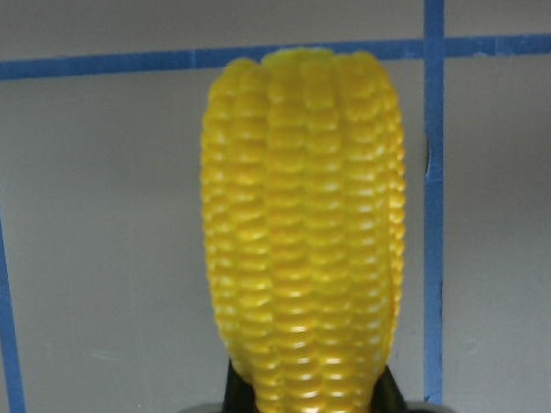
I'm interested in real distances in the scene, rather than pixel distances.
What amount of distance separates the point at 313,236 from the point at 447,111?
17.6cm

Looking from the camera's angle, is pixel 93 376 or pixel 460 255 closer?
pixel 460 255

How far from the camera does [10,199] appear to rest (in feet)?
0.934

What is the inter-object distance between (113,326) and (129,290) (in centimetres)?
2.3

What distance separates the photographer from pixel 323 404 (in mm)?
130

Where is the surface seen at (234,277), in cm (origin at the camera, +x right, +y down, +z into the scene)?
(-1.0, 1.7, 12.6)

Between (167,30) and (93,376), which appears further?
(93,376)

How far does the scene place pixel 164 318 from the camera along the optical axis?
29.5cm

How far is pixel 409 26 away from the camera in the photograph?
262mm

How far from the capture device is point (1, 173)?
11.10 inches

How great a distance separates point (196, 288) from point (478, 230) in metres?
0.153

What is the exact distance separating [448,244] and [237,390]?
18.1cm

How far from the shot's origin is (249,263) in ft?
0.408

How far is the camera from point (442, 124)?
27.0 cm

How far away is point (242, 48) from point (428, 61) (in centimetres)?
9.3

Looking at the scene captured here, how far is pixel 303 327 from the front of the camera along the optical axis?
0.409 feet

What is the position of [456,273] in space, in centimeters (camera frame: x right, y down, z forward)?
(9.6, 3.5, 28.5)

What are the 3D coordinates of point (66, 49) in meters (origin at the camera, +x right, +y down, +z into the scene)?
(-0.108, -0.081, 0.268)

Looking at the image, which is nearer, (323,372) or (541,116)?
(323,372)

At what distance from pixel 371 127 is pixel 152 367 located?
229 mm

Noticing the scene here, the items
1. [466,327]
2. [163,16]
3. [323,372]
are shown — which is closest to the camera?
[323,372]

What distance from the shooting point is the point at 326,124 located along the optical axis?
0.118m

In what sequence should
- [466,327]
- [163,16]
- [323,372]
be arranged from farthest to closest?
[466,327] > [163,16] > [323,372]
